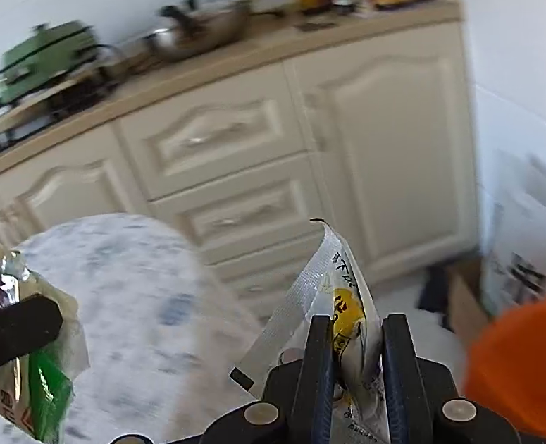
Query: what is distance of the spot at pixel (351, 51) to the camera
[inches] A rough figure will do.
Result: Roughly 34in
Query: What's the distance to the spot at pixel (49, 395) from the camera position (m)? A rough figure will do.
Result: Roughly 0.14m
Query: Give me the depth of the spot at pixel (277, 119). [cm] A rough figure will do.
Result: Roughly 94cm
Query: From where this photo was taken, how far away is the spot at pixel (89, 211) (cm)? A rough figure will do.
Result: Roughly 103cm
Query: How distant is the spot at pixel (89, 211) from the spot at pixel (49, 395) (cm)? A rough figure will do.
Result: Roughly 96cm
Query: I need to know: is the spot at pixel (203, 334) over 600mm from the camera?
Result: Nope
